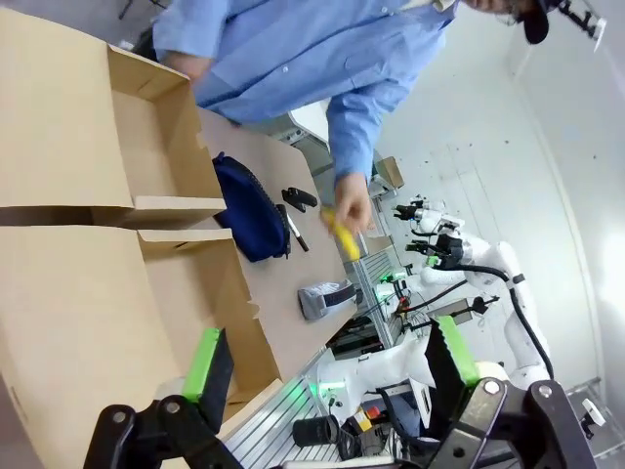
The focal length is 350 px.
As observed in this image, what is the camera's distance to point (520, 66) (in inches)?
107.49

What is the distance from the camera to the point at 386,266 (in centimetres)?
251.3

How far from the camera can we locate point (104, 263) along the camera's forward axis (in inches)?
11.18

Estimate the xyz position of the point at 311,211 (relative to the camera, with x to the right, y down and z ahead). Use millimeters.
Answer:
(-5, -87, 1093)

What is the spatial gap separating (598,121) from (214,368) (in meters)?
3.117

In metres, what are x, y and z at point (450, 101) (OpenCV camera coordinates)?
(1.356, -1.360, 3.125)

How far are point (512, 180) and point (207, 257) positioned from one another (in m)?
3.234

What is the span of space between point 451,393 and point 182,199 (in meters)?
0.391

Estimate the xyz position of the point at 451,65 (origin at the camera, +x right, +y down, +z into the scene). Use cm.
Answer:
(130.4, -162.9, 287.8)

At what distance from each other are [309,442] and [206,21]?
97.3cm

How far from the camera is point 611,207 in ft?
7.065

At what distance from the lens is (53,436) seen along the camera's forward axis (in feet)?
0.523

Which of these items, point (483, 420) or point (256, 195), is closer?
point (483, 420)

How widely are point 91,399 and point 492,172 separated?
3.454 m

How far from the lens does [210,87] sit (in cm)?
71.3

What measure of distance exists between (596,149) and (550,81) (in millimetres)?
743

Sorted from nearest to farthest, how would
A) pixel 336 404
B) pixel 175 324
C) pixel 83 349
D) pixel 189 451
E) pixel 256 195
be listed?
1. pixel 189 451
2. pixel 83 349
3. pixel 175 324
4. pixel 256 195
5. pixel 336 404

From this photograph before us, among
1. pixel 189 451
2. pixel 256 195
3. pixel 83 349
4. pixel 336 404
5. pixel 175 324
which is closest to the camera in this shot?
pixel 189 451

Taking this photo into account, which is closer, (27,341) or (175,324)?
(27,341)

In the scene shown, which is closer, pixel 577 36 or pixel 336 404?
pixel 336 404

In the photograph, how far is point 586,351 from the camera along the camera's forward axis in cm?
265.0

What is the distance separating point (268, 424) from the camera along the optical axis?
0.754m

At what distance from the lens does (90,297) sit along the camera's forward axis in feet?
0.832
